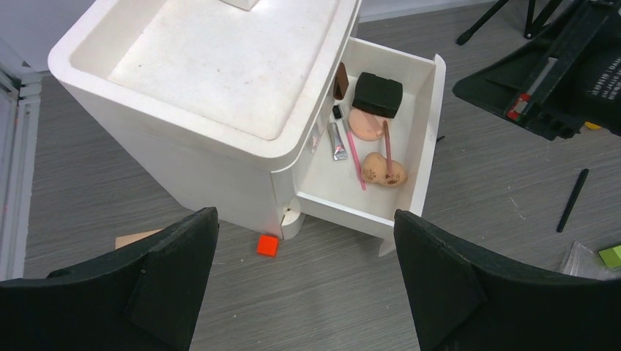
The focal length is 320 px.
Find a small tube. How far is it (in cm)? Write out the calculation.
Location: (339, 153)
Edges: (333, 122), (341, 159)
Apparent size = √((341 - 333)² + (159 - 122)²) = 38 px
True size ≈ 5.4 cm
Distance = focal length × true size / apparent size = 320 × 5.4 / 38 = 45.5 cm
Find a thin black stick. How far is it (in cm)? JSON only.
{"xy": [585, 171], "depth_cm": 52.2}
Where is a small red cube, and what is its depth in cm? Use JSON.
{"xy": [268, 241], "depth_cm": 43.3}
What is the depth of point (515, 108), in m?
0.240
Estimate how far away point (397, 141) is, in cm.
44.1
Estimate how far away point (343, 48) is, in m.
0.311
